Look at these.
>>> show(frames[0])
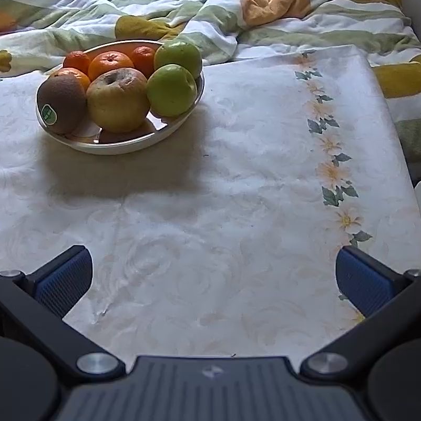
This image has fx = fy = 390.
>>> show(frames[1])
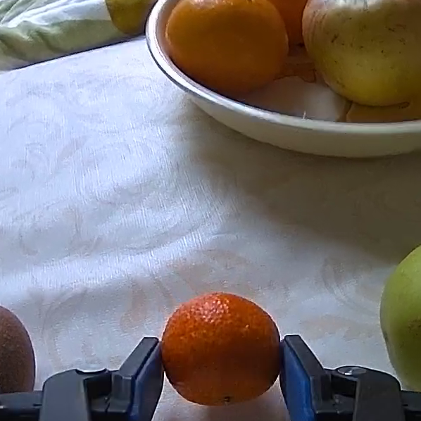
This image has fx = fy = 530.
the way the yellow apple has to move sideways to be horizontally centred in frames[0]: right.
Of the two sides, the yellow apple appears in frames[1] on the right.
